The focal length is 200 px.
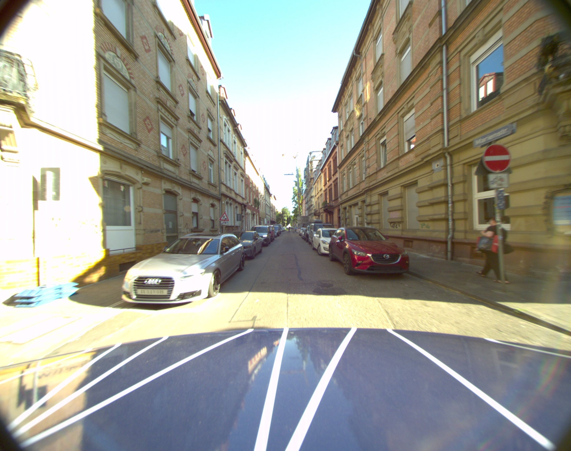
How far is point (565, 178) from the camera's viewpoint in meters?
4.61

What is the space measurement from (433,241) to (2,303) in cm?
1252

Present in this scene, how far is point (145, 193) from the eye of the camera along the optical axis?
26.7 feet

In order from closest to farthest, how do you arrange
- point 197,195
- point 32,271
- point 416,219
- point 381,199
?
point 32,271, point 416,219, point 197,195, point 381,199

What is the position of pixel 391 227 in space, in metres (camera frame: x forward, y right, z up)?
(11.98, 6.28, 0.04)

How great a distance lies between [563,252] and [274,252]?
11.4 meters

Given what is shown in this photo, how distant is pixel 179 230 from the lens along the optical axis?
34.6 ft

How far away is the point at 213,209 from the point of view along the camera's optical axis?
621 inches

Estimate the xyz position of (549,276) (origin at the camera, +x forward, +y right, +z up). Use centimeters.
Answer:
(477, 624, -115)

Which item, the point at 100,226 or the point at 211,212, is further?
the point at 211,212

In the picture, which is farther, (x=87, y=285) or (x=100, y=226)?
(x=100, y=226)

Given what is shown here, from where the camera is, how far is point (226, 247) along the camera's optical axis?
648 centimetres

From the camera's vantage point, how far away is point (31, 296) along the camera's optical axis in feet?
14.0

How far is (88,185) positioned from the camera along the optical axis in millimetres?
5775

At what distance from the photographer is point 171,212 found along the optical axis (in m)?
10.1

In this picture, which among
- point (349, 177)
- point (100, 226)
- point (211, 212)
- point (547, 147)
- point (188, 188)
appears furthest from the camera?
point (349, 177)

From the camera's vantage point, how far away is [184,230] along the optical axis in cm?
1097

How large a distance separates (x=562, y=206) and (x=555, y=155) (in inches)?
46.7

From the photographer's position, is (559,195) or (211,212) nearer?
(559,195)

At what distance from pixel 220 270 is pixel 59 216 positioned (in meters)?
4.24

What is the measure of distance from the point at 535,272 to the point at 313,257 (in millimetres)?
7188

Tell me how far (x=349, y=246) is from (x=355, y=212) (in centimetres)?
1421

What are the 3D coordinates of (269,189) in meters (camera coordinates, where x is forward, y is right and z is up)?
(55.92, -4.92, 10.69)
